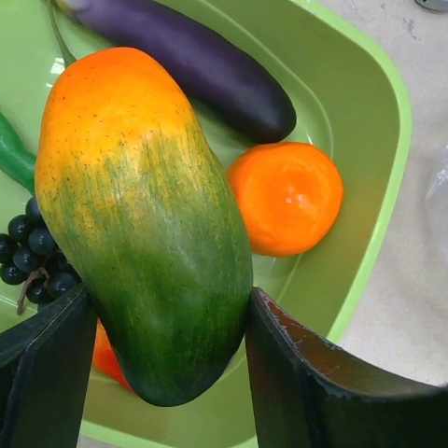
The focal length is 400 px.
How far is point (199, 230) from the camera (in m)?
0.12
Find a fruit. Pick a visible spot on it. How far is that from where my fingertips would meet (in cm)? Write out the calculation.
Where the fingertips would meet: pixel (171, 292), depth: about 14.8 cm
Fruit: pixel (284, 176), depth: about 25.5 cm
Ahead = object depth - fingertip depth = 25.5 - 14.8 = 10.7 cm
Right of the fingertips: about 6.6 cm
Down from the fingertips: about -5.6 cm
Distance = sqrt(ahead^2 + right^2 + down^2) = sqrt(10.7^2 + 6.6^2 + (-5.6)^2) = 13.8 cm
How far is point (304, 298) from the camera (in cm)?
27.5
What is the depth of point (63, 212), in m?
0.12
